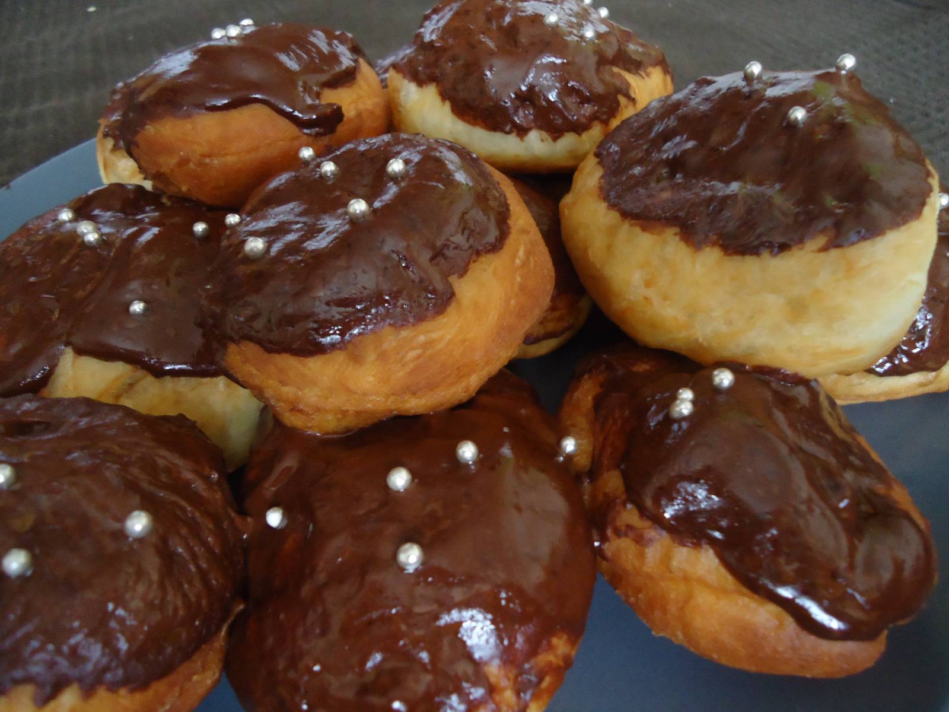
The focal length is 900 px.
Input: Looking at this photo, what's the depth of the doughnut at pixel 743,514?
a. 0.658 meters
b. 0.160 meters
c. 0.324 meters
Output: b
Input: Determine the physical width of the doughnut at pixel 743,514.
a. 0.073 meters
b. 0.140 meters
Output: a
